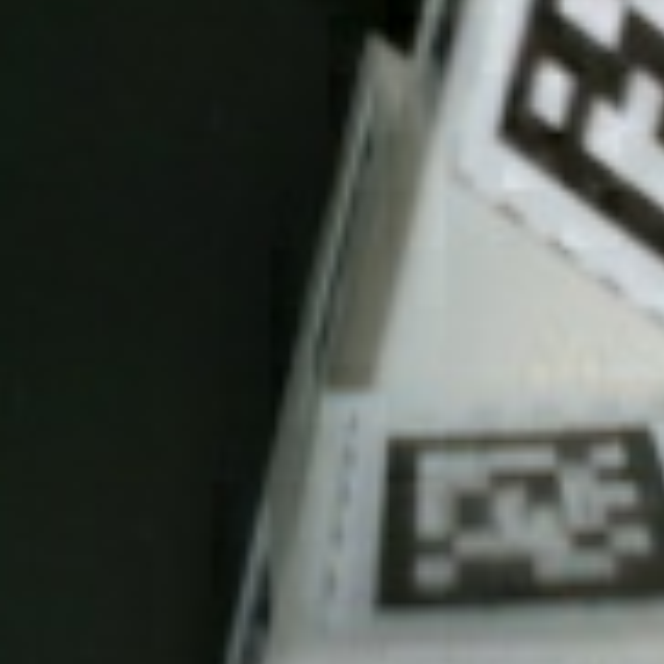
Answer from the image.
The estimated depth of the point at [616, 69] from the camera is 0.126 m.
From where the picture was taken, the point at [266, 244] is about 0.199 m away.
The camera sees the point at [32, 54] at a depth of 0.194 m.
From where the picture was taken, the point at [273, 339] is about 0.201 m away.
The point at [3, 594] sits 0.209 m from the camera.
Going straight from the point at [127, 397] to the point at [616, 69] covers 0.104 m.
The estimated distance from the point at [32, 54] to the point at [273, 339] is 0.047 m.
